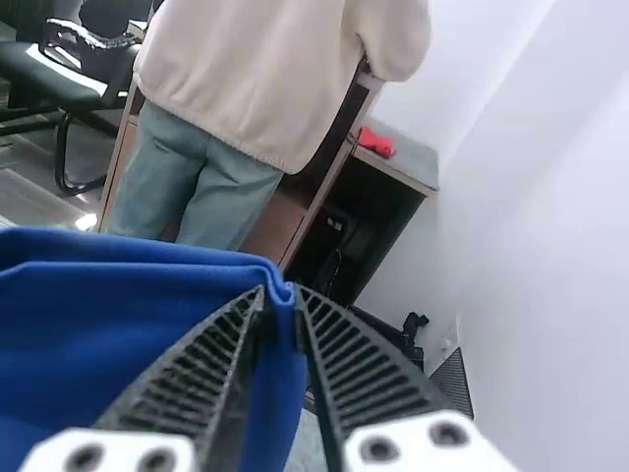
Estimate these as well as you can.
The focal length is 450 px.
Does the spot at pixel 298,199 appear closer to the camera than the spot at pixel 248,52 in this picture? no
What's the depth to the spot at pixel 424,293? I'd estimate 156.1 cm.
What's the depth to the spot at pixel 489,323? Approximately 117.3 cm.
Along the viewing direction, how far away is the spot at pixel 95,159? It's roughly 198.0 cm from the lens.
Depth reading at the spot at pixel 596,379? Looks like 76.2 cm.
